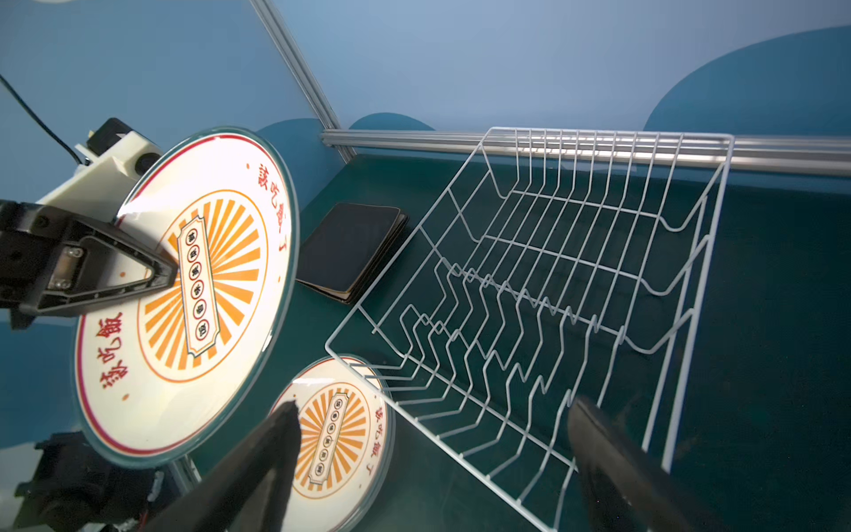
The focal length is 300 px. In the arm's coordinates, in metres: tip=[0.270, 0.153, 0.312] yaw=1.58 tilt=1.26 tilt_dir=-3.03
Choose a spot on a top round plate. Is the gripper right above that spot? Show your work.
Top round plate: pixel (173, 351)
Going straight down, the gripper lands at: (519, 509)
Error right in the picture ≈ -0.177 m
Error up in the picture ≈ 0.059 m
Picture right, in the arm's axes = (cos(yaw), sin(yaw)) = (cos(1.58), sin(1.58)) = (-0.009, 1.000)
Picture up, in the arm's axes = (-sin(yaw), cos(yaw)) = (-1.000, -0.009)
Move = error right * picture right + error up * picture up = -0.177 * (-0.009, 1.000) + 0.059 * (-1.000, -0.009) = (-0.057, -0.178) m
New position = tip + move = (0.270, 0.153) + (-0.057, -0.178) = (0.213, -0.025) m
Length of the move = sqrt((-0.057)^2 + (-0.178)^2) = 0.187 m
Lined up (within 0.02 m)? 0.187 >= 0.02, so no
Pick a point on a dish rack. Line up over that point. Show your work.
Dish rack: pixel (548, 246)
Going straight down, the gripper lands at: (519, 509)
Error right in the picture ≈ 0.113 m
Error up in the picture ≈ 0.298 m
Picture right, in the arm's axes = (cos(yaw), sin(yaw)) = (cos(1.58), sin(1.58)) = (-0.009, 1.000)
Picture up, in the arm's axes = (-sin(yaw), cos(yaw)) = (-1.000, -0.009)
Move = error right * picture right + error up * picture up = 0.113 * (-0.009, 1.000) + 0.298 * (-1.000, -0.009) = (-0.299, 0.110) m
New position = tip + move = (0.270, 0.153) + (-0.299, 0.110) = (-0.029, 0.263) m
Length of the move = sqrt((-0.299)^2 + 0.110^2) = 0.319 m
Lined up before moving (within 0.02 m)? 0.319 >= 0.02, so no
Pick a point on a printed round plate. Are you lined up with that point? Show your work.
Printed round plate: pixel (344, 416)
Going straight down, the gripper lands at: (519, 509)
Error right in the picture ≈ -0.216 m
Error up in the picture ≈ 0.100 m
Picture right, in the arm's axes = (cos(yaw), sin(yaw)) = (cos(1.58), sin(1.58)) = (-0.009, 1.000)
Picture up, in the arm's axes = (-sin(yaw), cos(yaw)) = (-1.000, -0.009)
Move = error right * picture right + error up * picture up = -0.216 * (-0.009, 1.000) + 0.100 * (-1.000, -0.009) = (-0.098, -0.217) m
New position = tip + move = (0.270, 0.153) + (-0.098, -0.217) = (0.172, -0.064) m
Length of the move = sqrt((-0.098)^2 + (-0.217)^2) = 0.238 m
Lined up (within 0.02 m)? 0.238 >= 0.02, so no
